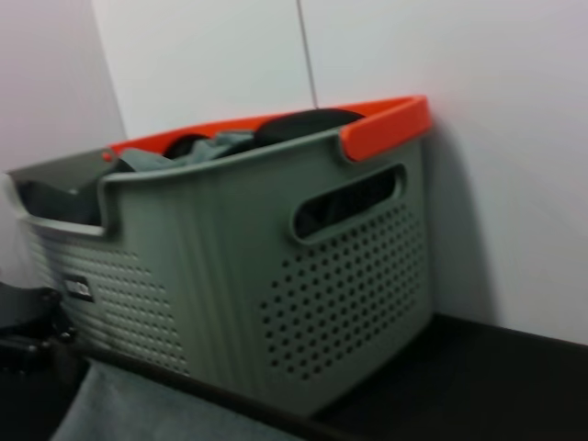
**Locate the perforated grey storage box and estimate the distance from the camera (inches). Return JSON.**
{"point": [276, 275], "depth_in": 13.0}

